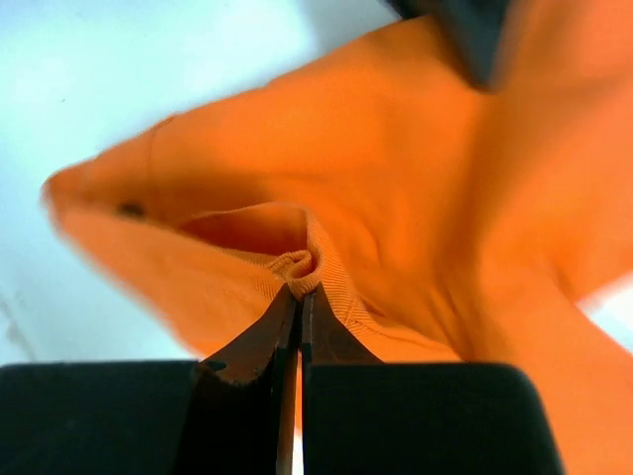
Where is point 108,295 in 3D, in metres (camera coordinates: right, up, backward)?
(-0.162, -0.042, -0.299)

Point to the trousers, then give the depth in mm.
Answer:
(445,198), 247 mm

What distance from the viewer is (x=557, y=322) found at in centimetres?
23.5

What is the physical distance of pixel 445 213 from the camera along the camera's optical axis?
0.813 feet

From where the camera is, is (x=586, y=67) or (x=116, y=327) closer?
(x=586, y=67)

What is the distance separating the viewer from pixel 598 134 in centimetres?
22.6

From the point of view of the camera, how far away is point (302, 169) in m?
0.250

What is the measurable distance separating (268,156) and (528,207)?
159 millimetres

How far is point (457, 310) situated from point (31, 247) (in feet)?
1.042

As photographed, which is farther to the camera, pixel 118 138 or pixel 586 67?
pixel 118 138

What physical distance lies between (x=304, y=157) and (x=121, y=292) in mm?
176

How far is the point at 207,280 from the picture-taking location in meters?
0.186

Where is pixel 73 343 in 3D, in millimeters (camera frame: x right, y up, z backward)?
(-191, -81, -302)

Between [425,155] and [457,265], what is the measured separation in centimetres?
7.2

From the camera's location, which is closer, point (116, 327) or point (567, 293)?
point (567, 293)

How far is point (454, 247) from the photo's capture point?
24.4cm

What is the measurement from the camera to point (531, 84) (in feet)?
0.765

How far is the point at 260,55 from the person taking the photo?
28.0 cm
